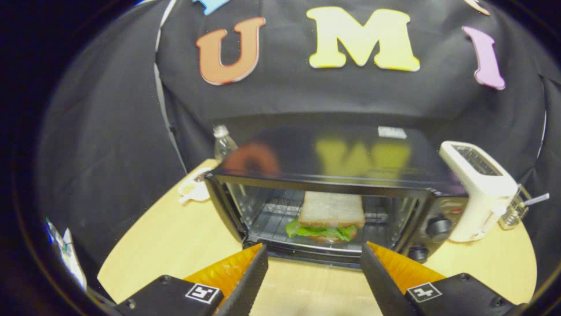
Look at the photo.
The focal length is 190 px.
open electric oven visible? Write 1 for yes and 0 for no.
1
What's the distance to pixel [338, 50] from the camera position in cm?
The depth of pixel [338, 50] is 47.6 centimeters.
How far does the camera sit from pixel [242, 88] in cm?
Measured from the camera, pixel [242, 88] is 61.0 centimeters away.
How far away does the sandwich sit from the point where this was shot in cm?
In this image, the depth of the sandwich is roughly 28.7 centimeters.
